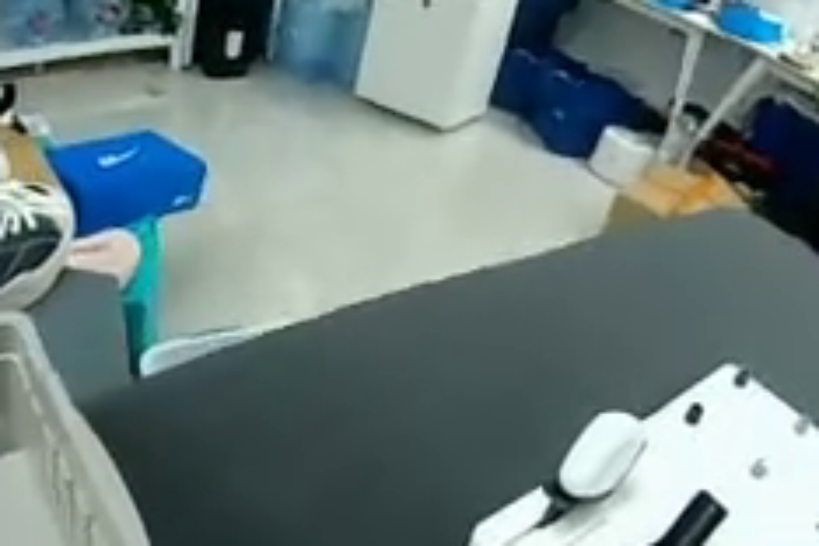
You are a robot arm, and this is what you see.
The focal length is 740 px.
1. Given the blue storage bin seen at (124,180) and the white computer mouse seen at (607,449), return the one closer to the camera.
The white computer mouse.
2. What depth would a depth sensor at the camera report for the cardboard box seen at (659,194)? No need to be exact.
96 inches.
